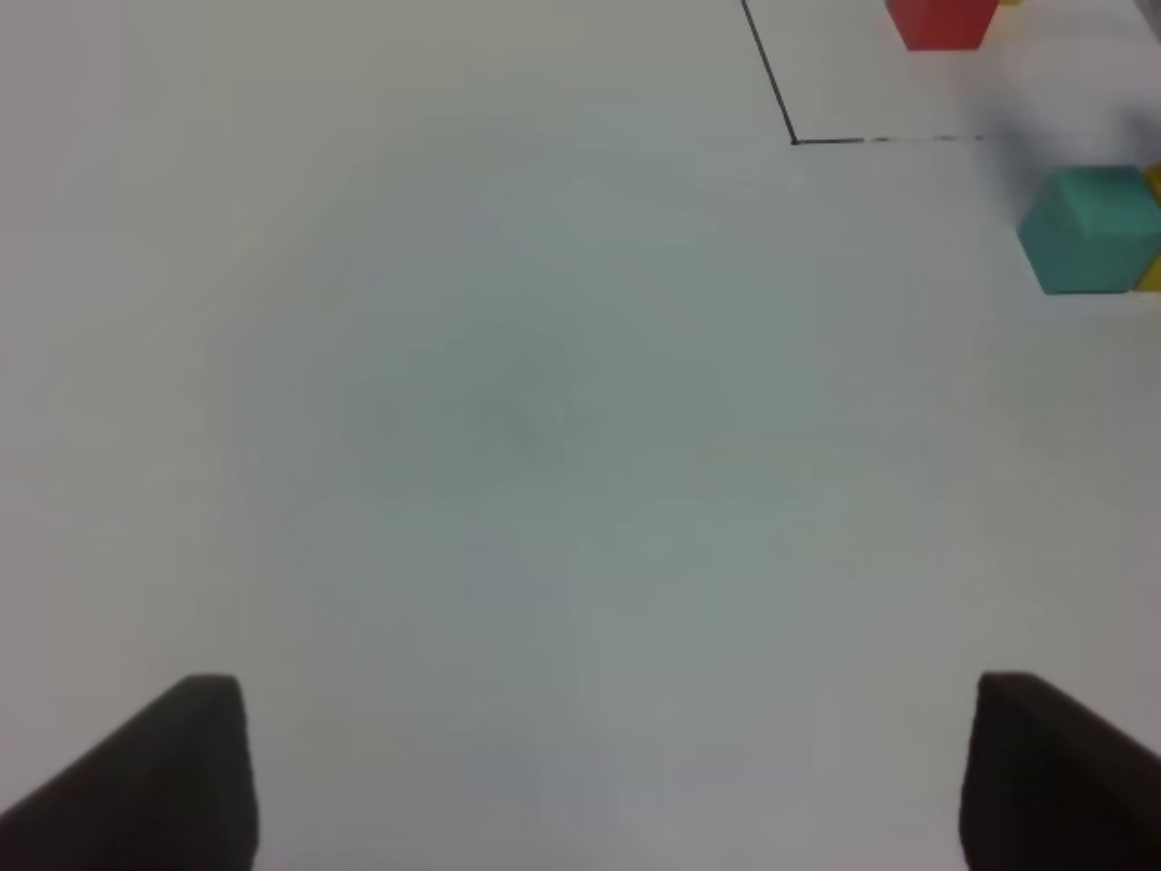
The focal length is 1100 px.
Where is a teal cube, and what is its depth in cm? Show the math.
Position in the image: (1091, 231)
Edge pixels: (1090, 167), (1090, 293)
Size in pixels = 293 - 167 = 126 px
Real size ≈ 5.1 cm
Distance from the camera = focal length · real size / size in pixels = 1100 · 5.1 / 126 = 44.5 cm
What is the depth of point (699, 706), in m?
0.353
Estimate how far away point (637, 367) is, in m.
0.432
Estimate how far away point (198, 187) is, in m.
0.475
